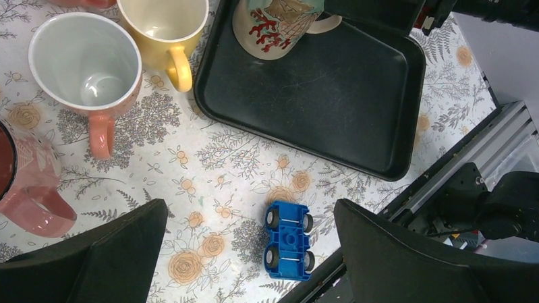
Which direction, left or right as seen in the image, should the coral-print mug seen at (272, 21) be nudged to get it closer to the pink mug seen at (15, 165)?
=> left
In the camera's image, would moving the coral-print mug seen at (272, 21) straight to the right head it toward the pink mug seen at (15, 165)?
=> no
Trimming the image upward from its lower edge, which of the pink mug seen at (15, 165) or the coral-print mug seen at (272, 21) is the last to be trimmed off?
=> the coral-print mug
